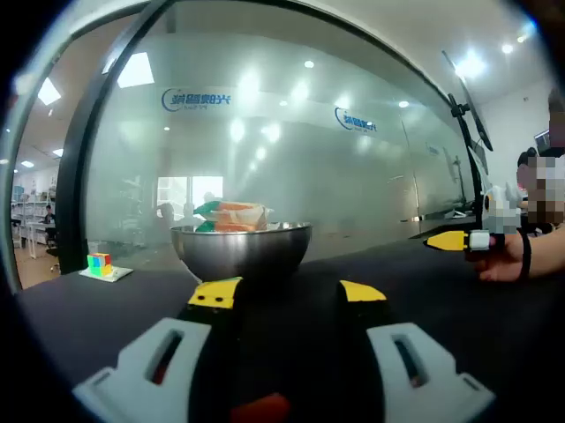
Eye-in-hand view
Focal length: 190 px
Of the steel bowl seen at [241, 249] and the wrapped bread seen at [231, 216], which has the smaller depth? the steel bowl
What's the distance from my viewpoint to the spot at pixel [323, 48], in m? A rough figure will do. ~0.72 meters
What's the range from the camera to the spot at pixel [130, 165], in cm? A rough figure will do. ~39 centimeters
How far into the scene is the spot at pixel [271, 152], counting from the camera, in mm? ~556 millimeters
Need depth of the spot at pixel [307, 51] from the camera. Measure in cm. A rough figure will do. ~67 centimeters
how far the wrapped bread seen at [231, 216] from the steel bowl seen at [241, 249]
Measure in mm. ~77 millimeters
